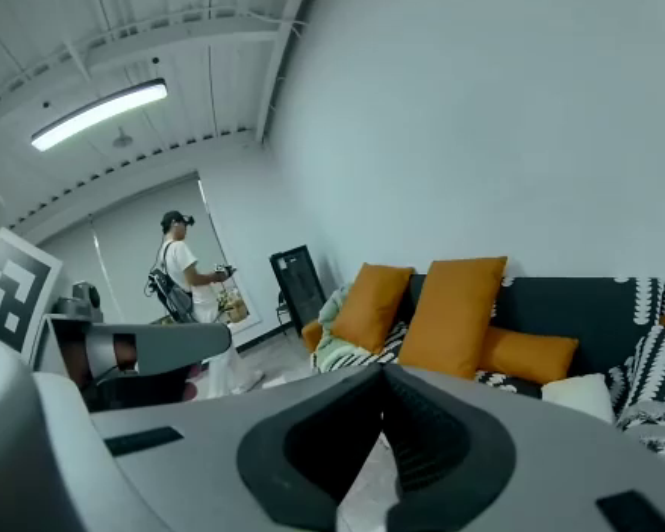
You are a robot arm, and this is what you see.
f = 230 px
Q1. Give me the depth of the surface at (393, 293).
A1. 1.24 m

Q2. Give me the depth of the surface at (515, 117).
A2. 0.48 m

Q3. Give me the depth of the surface at (234, 312).
A3. 3.21 m

Q4. Give me the depth of the surface at (352, 244).
A4. 1.89 m

Q5. Give me the depth of the surface at (461, 134).
A5. 0.69 m

Q6. Give me the depth of the surface at (353, 103).
A6. 1.18 m

Q7. Could you estimate how far the surface at (293, 317) is from the camera?
A7. 2.46 m

Q8. Not the pixel distance, the real one: how far is the surface at (352, 244) from the surface at (461, 134)?
A8. 1.28 m

